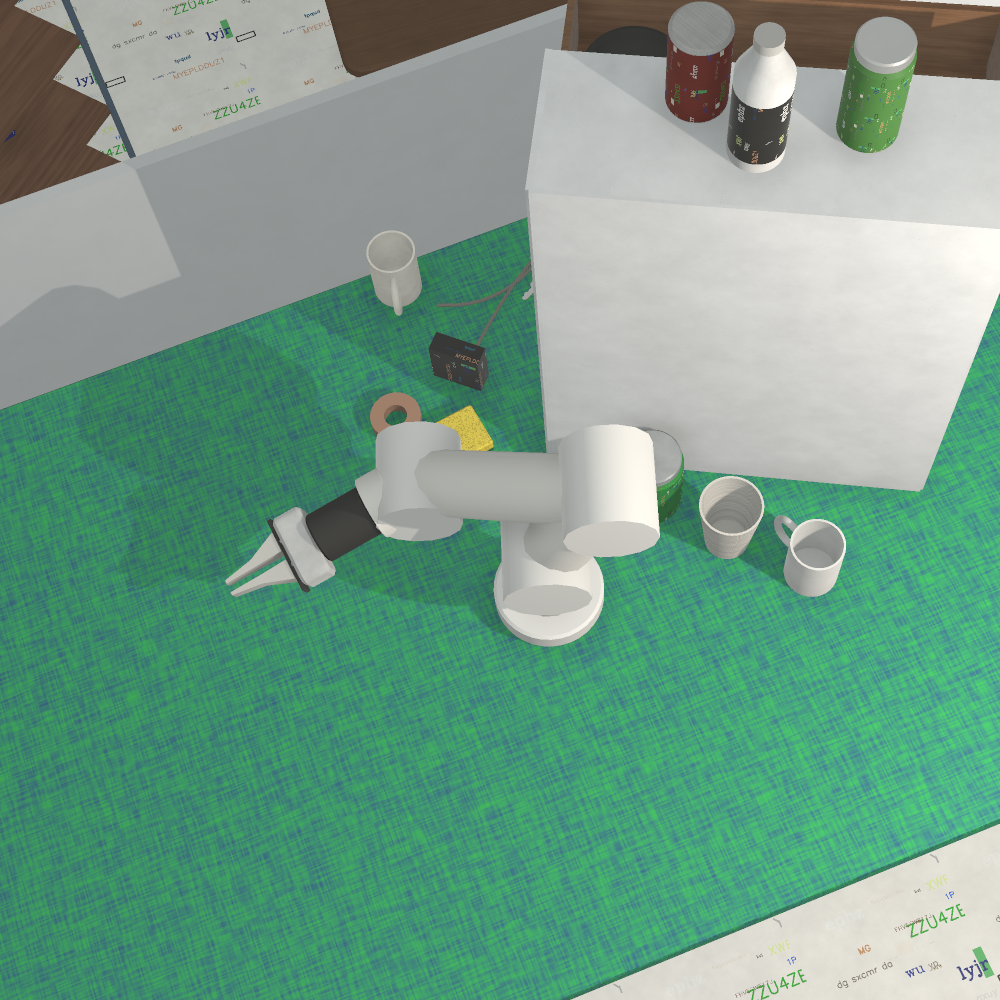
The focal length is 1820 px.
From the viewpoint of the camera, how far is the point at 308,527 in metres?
2.30

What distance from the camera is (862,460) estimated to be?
93.03 inches

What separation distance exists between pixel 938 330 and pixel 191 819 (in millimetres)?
1101

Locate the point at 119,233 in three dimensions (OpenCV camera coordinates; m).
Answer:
(-0.549, -0.384, 2.618)

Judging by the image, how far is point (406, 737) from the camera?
2336 millimetres

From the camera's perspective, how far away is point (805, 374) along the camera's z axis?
216.5 cm

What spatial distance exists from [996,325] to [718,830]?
32.14 inches

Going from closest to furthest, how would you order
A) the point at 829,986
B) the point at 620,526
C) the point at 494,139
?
the point at 620,526 → the point at 494,139 → the point at 829,986

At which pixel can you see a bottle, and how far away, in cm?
(761, 101), 175.7 cm

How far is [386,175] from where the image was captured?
2740 millimetres

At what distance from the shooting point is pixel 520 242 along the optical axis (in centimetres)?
261.7

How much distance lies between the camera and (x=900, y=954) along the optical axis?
3087mm

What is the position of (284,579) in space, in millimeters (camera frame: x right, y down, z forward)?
(-275, 101, 2314)

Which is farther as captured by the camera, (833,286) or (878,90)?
(833,286)

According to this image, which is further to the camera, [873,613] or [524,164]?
[524,164]

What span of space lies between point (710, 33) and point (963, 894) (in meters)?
1.84

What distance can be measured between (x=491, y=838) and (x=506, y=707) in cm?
17.1

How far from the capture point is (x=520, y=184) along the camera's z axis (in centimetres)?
290.0
